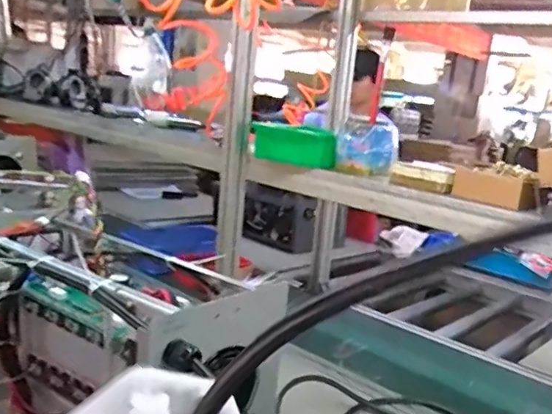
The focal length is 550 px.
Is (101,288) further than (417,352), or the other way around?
(417,352)

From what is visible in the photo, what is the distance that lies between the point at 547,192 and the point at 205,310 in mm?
566

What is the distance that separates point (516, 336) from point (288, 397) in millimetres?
846

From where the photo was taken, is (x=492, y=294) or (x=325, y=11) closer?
(x=325, y=11)

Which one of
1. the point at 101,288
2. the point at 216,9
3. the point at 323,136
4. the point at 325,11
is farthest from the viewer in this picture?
the point at 325,11

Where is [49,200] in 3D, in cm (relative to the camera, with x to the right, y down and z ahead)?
(-47.5, -1.0, 130.3)

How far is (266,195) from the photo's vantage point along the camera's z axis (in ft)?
6.974

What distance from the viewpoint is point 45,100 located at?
2.456 meters

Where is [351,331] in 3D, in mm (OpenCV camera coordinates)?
(192, 315, 1370)

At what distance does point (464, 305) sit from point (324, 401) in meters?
1.082

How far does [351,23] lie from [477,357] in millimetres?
948

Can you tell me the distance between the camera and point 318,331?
1.403 meters

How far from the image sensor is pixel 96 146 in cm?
250.0

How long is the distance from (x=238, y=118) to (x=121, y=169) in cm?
156.3

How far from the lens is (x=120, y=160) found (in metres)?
2.681

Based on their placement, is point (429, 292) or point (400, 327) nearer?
point (400, 327)

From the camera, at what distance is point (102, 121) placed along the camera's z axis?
204.9 centimetres

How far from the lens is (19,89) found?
2601 mm

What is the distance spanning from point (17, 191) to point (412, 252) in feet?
4.891

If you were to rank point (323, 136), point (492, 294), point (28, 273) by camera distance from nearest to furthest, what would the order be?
point (28, 273) → point (323, 136) → point (492, 294)

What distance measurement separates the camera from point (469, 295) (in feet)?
6.117

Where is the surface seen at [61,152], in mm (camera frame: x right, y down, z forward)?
(-883, -221, 2568)

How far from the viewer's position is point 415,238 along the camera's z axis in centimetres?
227.2
